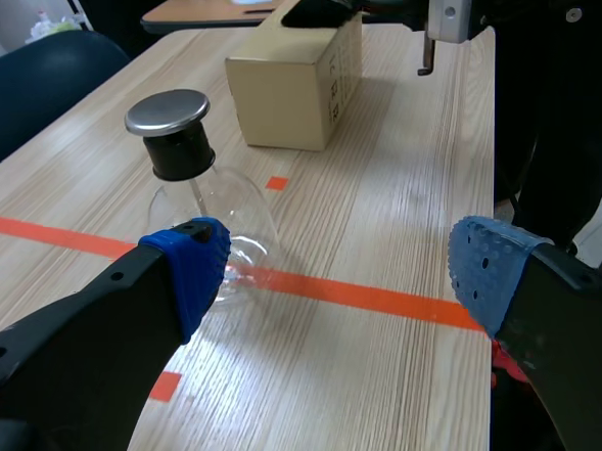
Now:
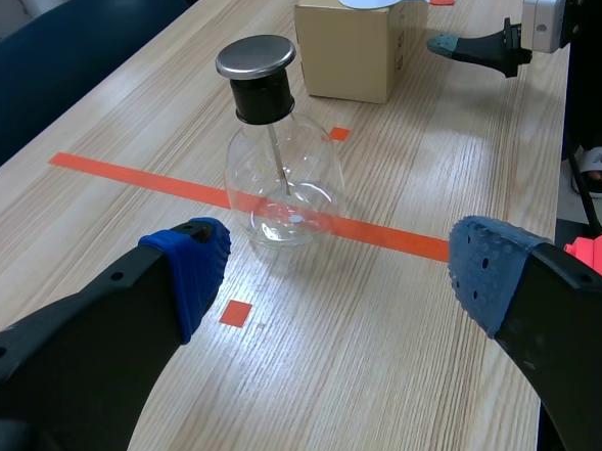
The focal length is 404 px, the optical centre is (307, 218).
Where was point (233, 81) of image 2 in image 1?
[146, 138]
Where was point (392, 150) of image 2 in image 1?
[331, 198]
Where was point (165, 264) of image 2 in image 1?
on the gripper
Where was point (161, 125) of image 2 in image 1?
[94, 181]
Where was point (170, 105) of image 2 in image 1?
[104, 160]
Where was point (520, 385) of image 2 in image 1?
[467, 445]
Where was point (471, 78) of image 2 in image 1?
[405, 124]
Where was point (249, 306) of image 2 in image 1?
[179, 376]
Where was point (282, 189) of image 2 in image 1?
hidden
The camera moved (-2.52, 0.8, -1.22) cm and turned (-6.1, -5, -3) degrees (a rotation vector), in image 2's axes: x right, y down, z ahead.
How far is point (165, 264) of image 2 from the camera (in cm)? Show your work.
In image 1: it moves with the camera, so can't triangulate
Depth by eye ~ 9.7 cm
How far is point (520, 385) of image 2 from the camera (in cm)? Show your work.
In image 1: (467, 445)
Lens distortion: small
Without the rotation = (467, 445) rotated by (6.1, 5, 3) degrees = (488, 407)
Disparity in x = 488 - 520 = -32 px
Pixels from centre = 488 - 307 = 181 px
Depth = (focal length * move right - pixels from centre * move ahead) / disparity = (404 * (-2.52) - 181 * (-1.22)) / (-32) = (-1018.08 - (-220.82)) / (-32) = -797.26 / (-32) = 24.9 cm
